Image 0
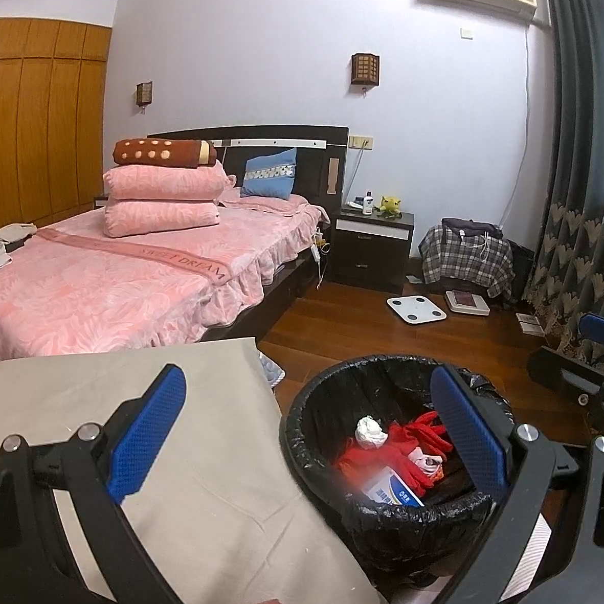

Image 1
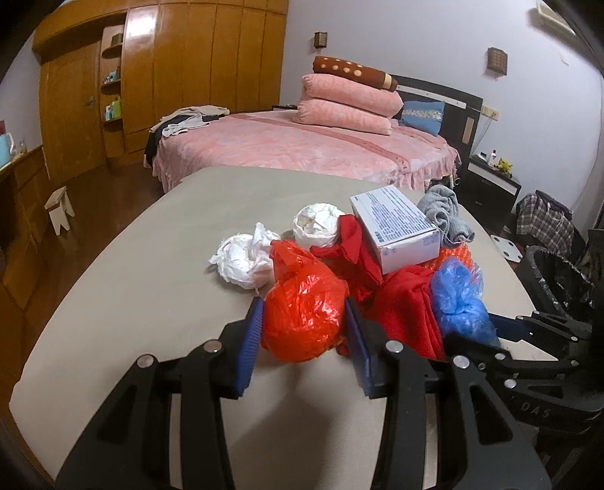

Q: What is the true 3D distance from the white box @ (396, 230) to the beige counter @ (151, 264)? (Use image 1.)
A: Around 0.24 m, point to point.
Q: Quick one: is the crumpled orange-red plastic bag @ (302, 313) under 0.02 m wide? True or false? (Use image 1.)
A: false
